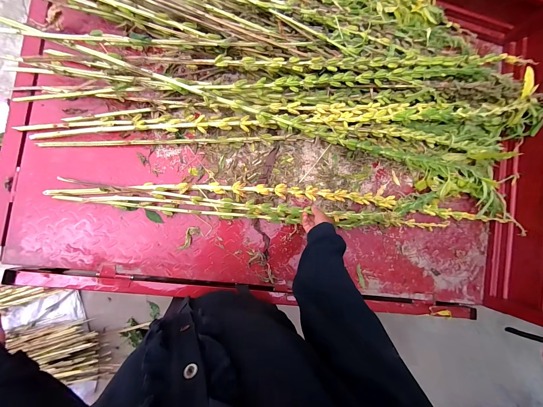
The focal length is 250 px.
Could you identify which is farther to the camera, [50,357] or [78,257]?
[50,357]

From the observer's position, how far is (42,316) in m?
1.093

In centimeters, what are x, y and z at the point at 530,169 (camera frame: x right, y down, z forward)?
(82.5, -10.8, 78.9)

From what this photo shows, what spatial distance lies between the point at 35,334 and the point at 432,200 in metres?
1.644

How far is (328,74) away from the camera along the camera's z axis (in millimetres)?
653

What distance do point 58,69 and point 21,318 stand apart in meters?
1.145

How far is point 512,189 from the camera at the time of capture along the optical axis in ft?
2.728

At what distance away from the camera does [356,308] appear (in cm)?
40.0

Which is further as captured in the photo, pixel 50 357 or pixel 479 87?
pixel 50 357

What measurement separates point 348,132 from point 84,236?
0.778 metres

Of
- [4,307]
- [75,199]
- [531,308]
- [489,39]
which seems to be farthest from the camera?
[4,307]

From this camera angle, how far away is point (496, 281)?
2.733 ft

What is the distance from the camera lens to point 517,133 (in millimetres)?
813

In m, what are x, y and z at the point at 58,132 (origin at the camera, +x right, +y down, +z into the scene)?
(-0.551, -0.184, 0.638)

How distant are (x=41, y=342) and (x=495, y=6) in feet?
7.154

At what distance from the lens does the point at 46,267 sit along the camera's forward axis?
0.665 meters

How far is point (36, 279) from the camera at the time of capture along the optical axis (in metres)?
0.650

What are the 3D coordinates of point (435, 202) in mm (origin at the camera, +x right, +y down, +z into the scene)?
(532, -5, 802)

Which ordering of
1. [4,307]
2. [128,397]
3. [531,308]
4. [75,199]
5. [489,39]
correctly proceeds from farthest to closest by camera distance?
[4,307] > [489,39] > [531,308] > [75,199] > [128,397]

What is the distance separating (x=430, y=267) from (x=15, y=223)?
1213mm

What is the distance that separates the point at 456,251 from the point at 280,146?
0.697 metres

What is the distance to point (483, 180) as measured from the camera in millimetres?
784

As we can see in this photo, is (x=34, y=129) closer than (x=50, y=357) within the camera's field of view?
Yes
